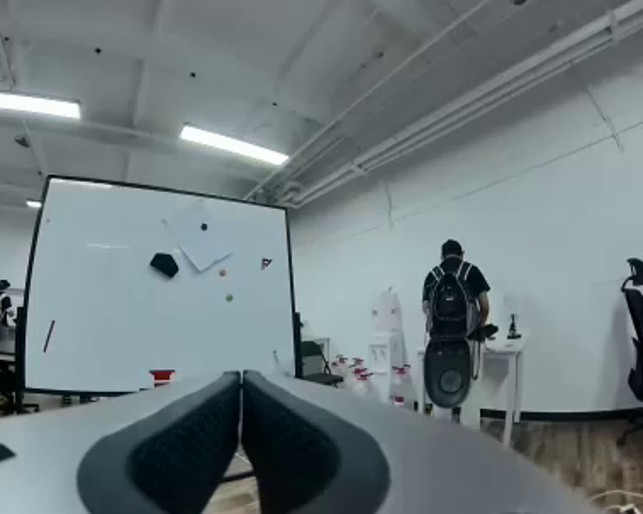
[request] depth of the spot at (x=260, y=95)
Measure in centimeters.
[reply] about 277.6 centimeters
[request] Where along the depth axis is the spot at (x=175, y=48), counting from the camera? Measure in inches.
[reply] about 72.4 inches
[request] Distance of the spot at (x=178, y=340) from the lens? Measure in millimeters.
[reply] about 915 millimeters
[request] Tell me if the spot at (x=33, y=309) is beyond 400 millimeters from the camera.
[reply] yes
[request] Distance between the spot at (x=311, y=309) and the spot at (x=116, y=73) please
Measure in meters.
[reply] about 4.214 meters
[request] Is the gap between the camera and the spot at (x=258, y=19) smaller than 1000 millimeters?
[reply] no
